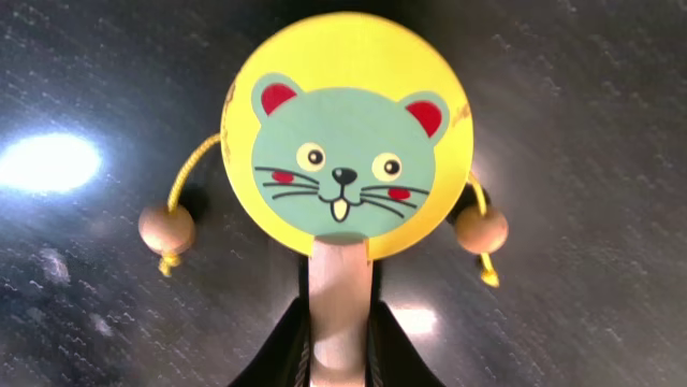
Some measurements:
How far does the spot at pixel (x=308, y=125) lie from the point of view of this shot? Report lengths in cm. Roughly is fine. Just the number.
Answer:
7
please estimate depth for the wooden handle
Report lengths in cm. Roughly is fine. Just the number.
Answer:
8
